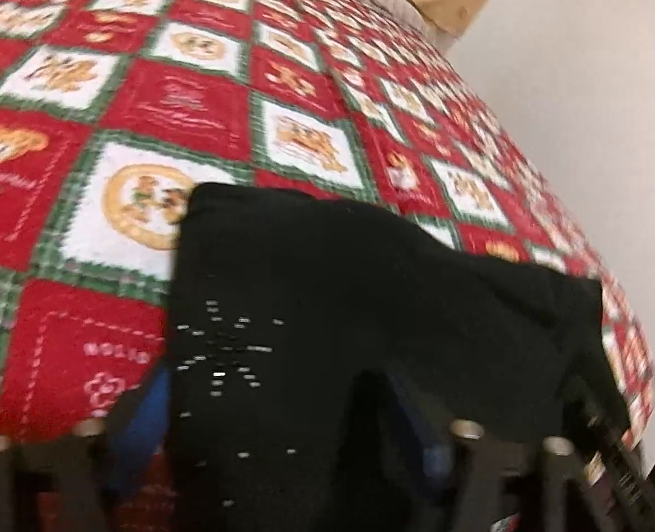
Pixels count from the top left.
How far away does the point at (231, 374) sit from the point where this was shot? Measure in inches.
4.0 inches.
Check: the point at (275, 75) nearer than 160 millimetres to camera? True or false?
False.
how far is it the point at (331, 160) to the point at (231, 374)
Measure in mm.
180 millimetres.
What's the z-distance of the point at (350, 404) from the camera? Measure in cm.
11.4 centimetres.
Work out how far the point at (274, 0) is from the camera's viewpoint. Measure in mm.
458 millimetres.
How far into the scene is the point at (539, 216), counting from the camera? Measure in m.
0.393 metres.
